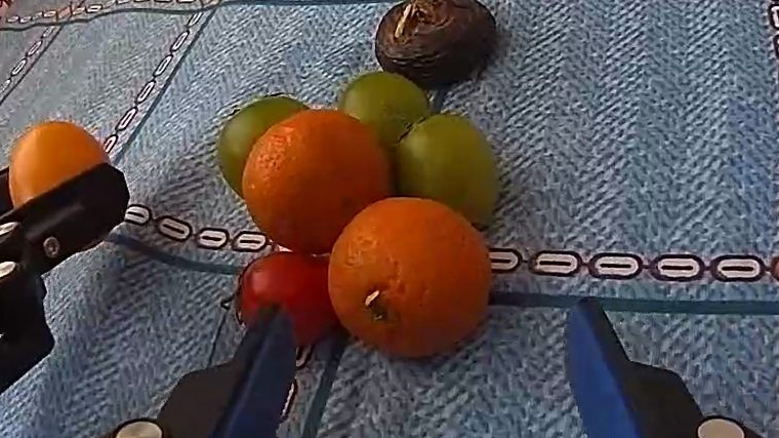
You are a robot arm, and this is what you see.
| distance from the small red tomato-like fruit near <290, 282> to the dark wrinkled brown fruit near <438, 37> | 0.093 m |
| the small orange fruit near <410, 269> aperture needed | 0.037 m |
| measured depth of the dark wrinkled brown fruit near <438, 37> | 0.203 m |
